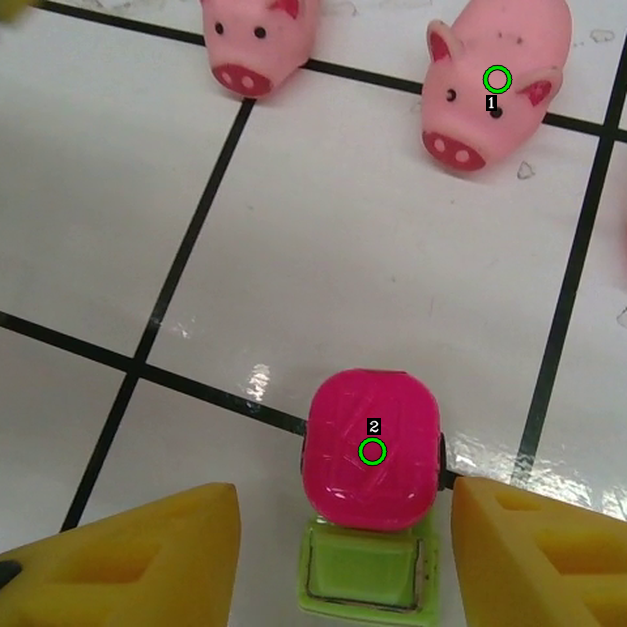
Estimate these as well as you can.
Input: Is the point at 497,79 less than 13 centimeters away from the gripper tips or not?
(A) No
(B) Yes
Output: B
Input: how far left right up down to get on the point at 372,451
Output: 0.5 centimeters to the right, 1.0 centimeters up.
